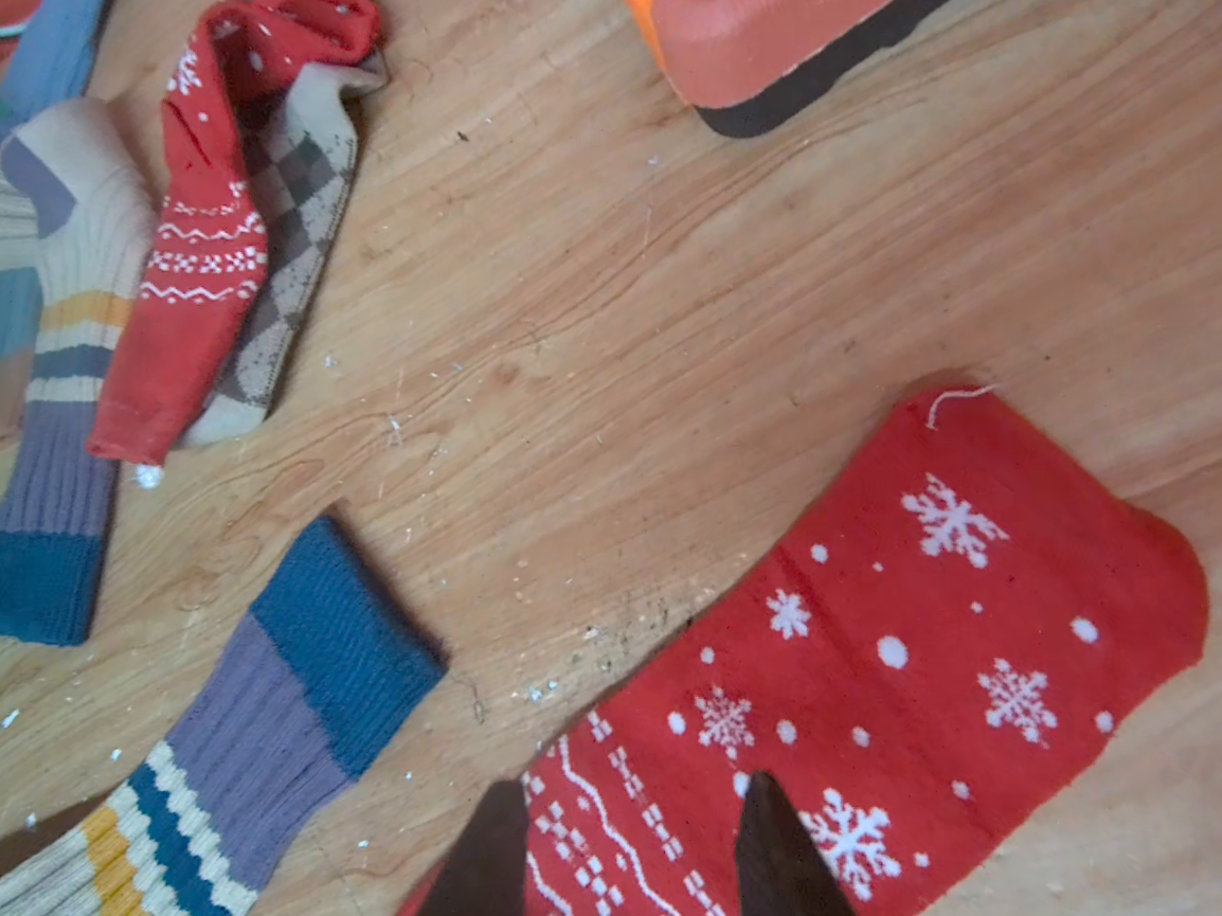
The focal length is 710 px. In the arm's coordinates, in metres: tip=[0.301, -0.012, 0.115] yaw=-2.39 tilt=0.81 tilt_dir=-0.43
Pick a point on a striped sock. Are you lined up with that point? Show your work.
Striped sock: at (60, 203)
Going straight down, the gripper lands at: (782, 728)
Gap right in the image ≈ -0.326 m
Gap up in the image ≈ 0.199 m
Image right, in the arm's axes = (cos(yaw), sin(yaw)) = (cos(-2.39), sin(-2.39)) = (-0.731, -0.683)
Image up, in the arm's axes = (-sin(yaw), cos(yaw)) = (0.683, -0.731)
Move = gap right * image right + gap up * image up = -0.326 * (-0.731, -0.683) + 0.199 * (0.683, -0.731) = (0.374, 0.077) m
Target = tip + move = (0.301, -0.012) + (0.374, 0.077) = (0.675, 0.065) m
Length of the move = sqrt(0.374^2 + 0.077^2) = 0.382 m
Lined up (within 0.02 m)? 0.382 >= 0.02, so no
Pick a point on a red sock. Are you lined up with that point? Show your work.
Red sock: at (308, 22)
Going straight down, the gripper lands at: (782, 728)
Gap right in the image ≈ -0.178 m
Gap up in the image ≈ 0.243 m
Image right, in the arm's axes = (cos(yaw), sin(yaw)) = (cos(-2.39), sin(-2.39)) = (-0.731, -0.683)
Image up, in the arm's axes = (-sin(yaw), cos(yaw)) = (0.683, -0.731)
Move = gap right * image right + gap up * image up = -0.178 * (-0.731, -0.683) + 0.243 * (0.683, -0.731) = (0.296, -0.056) m
Target = tip + move = (0.301, -0.012) + (0.296, -0.056) = (0.597, -0.068) m
Length of the move = sqrt(0.296^2 + (-0.056)^2) = 0.301 m
Lined up (within 0.02 m)? 0.301 >= 0.02, so no
